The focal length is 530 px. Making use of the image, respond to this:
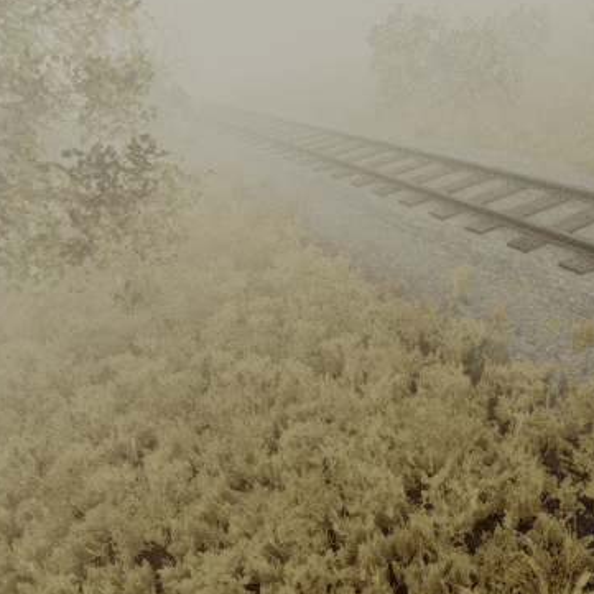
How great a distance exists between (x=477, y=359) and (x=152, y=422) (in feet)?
13.8

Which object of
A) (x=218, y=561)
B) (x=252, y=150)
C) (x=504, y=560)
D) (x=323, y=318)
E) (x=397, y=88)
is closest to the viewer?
(x=504, y=560)

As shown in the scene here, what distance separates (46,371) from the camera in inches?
314

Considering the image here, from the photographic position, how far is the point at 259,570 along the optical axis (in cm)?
445

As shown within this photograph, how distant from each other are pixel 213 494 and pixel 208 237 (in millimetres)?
7642

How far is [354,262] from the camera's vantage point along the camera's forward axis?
938 centimetres

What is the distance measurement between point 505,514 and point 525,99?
16.9m

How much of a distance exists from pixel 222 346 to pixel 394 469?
12.2 feet

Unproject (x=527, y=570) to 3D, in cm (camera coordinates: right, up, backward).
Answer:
(180, -213, -377)

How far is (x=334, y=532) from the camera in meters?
4.74

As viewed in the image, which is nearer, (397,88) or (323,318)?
(323,318)

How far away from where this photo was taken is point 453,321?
6.60 metres

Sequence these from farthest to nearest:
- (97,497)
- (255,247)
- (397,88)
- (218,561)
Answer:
1. (397,88)
2. (255,247)
3. (97,497)
4. (218,561)

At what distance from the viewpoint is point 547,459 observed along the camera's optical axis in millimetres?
5022

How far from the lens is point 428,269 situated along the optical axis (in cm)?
817

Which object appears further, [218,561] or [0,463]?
[0,463]

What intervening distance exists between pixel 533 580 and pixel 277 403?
3.40m

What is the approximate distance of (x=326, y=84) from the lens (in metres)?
30.6

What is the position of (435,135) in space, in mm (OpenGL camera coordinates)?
(4137, 4701, -15692)

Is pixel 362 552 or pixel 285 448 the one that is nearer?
pixel 362 552

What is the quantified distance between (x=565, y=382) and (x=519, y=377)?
554 mm

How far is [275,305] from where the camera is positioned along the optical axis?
837 cm

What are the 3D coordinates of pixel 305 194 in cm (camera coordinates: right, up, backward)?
(25, 236, -1274)
